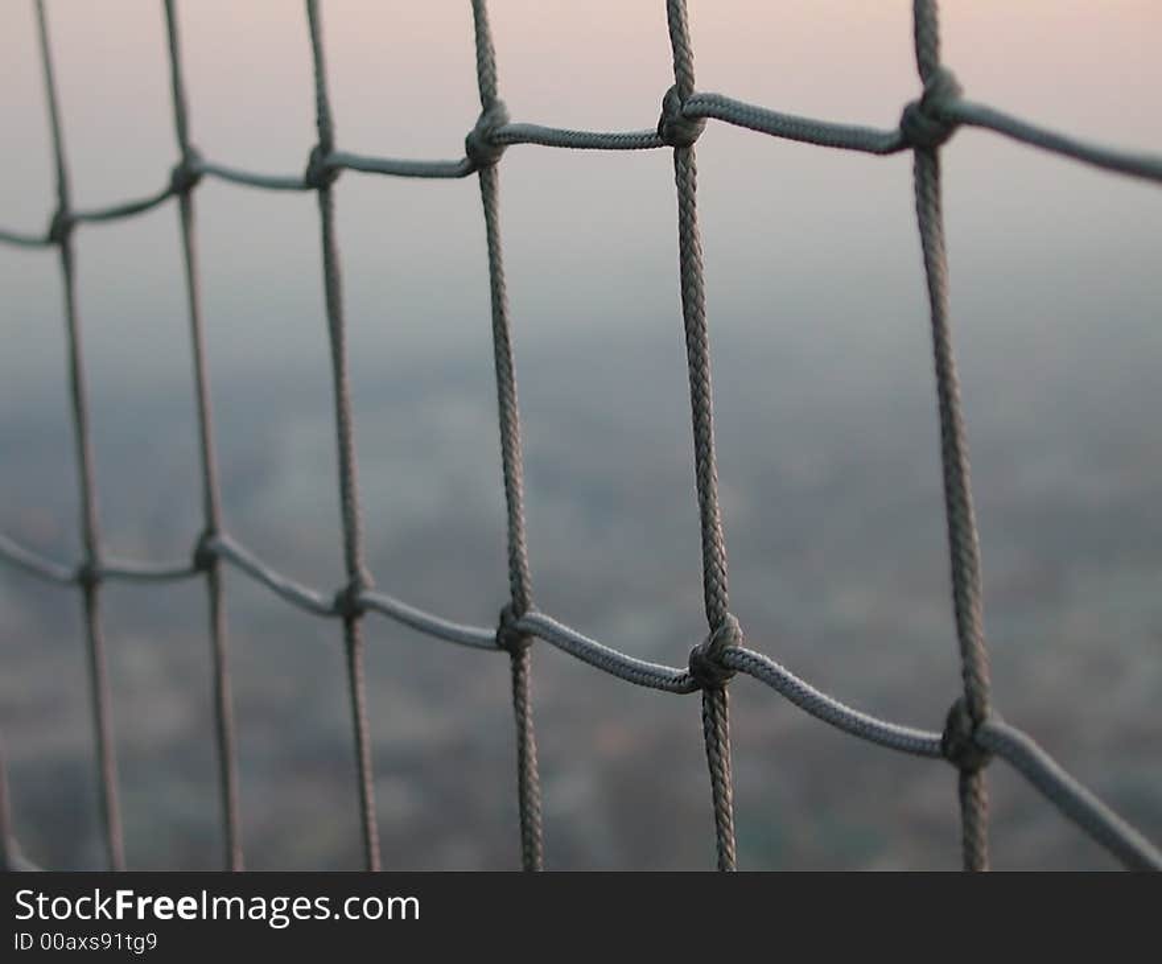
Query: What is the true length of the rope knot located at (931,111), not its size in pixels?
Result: 1.5 cm
